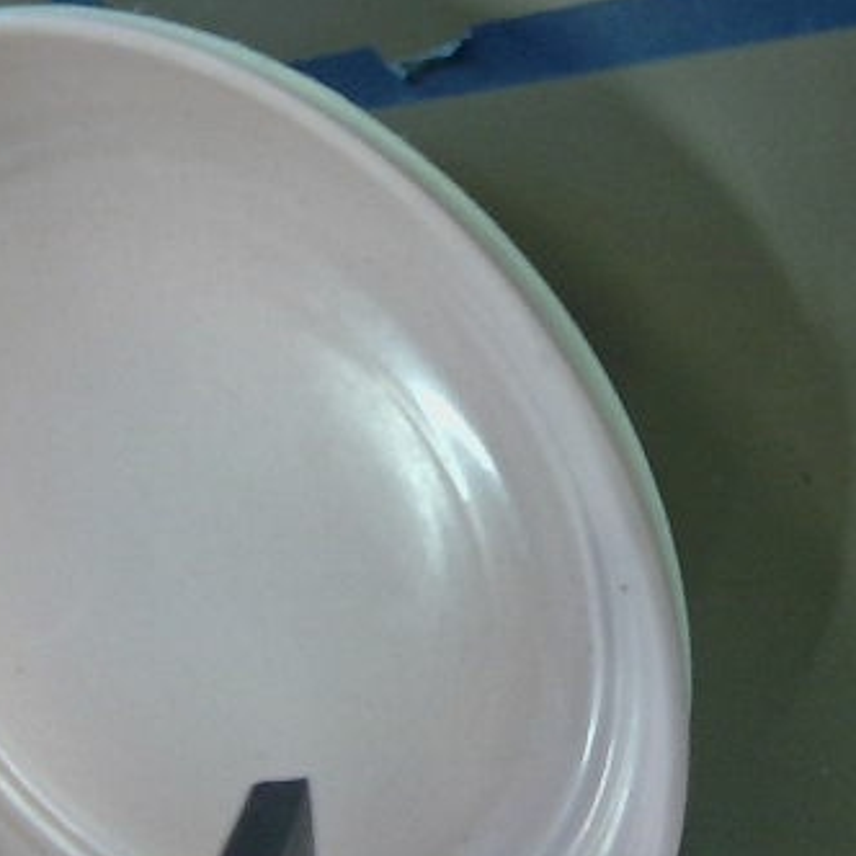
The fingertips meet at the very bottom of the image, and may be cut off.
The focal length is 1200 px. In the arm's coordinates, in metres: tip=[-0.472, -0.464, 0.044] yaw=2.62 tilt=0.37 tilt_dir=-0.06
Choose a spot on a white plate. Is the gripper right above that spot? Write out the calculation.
White plate: pixel (158, 460)
Where the gripper would land: (654, 711)
Error right in the image ≈ -0.100 m
Error up in the image ≈ 0.027 m
Image right, in the arm's axes = (cos(yaw), sin(yaw)) = (cos(2.62), sin(2.62)) = (-0.867, 0.498)
Image up, in the arm's axes = (-sin(yaw), cos(yaw)) = (-0.498, -0.867)
Move = error right × image right + error up × image up = -0.100 × (-0.867, 0.498) + 0.027 × (-0.498, -0.867) = (0.073, -0.073) m
New position = tip + move = (-0.472, -0.464) + (0.073, -0.073) = (-0.399, -0.537) m
Length of the move = √(0.073² + (-0.073)²) = 0.103 m
Lined up (within 0.02 m)? 0.103 ≥ 0.02, so no
